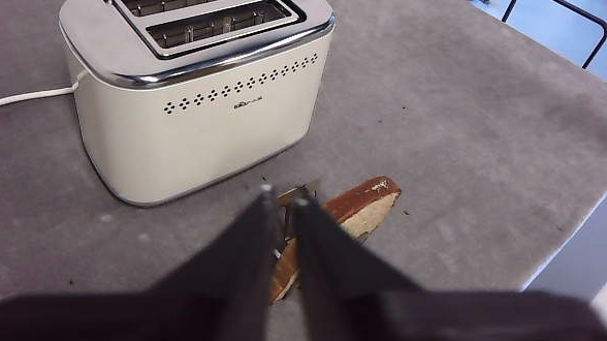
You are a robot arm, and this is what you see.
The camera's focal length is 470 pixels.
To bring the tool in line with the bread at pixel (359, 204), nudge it right.
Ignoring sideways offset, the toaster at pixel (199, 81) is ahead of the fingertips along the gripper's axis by 25.6 cm.
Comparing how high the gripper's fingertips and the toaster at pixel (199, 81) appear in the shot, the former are lower.
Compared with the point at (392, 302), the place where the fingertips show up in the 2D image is higher.
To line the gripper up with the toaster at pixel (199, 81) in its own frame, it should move 7.0 cm left and 4.3 cm down.
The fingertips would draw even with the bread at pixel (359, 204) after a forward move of 20.7 cm.
